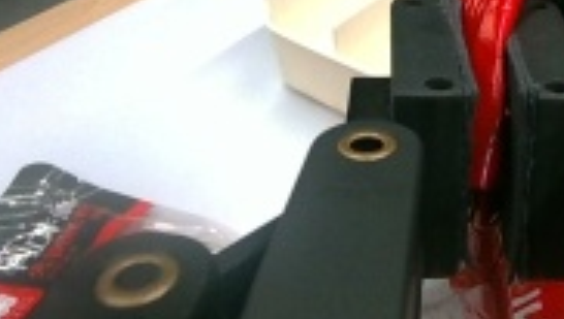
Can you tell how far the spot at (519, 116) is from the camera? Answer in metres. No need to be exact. 0.08 metres
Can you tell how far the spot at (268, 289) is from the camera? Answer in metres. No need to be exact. 0.06 metres
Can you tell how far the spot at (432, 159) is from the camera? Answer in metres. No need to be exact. 0.08 metres
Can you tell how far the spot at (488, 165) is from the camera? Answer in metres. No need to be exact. 0.09 metres
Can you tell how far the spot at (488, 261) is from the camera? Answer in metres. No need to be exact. 0.10 metres
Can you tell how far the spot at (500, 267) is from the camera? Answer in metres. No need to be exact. 0.10 metres
